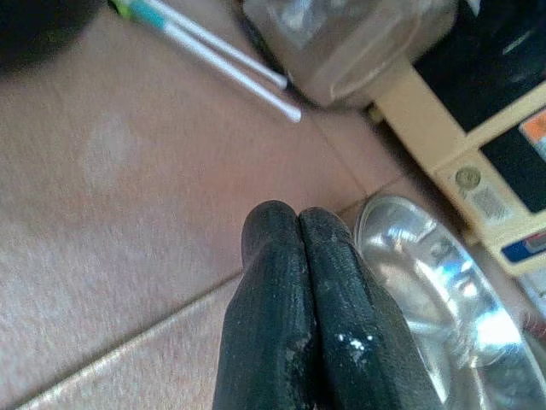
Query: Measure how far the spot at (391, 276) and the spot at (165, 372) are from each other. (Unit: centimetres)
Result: 15.8
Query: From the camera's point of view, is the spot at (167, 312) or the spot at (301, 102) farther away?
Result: spot at (301, 102)
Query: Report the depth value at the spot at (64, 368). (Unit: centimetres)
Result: 9.5
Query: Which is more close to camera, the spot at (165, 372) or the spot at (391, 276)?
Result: spot at (165, 372)
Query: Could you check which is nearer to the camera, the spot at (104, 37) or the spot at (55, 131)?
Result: spot at (55, 131)
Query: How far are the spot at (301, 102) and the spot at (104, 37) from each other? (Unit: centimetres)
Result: 15.0
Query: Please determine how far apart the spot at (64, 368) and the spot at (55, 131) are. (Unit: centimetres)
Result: 8.5
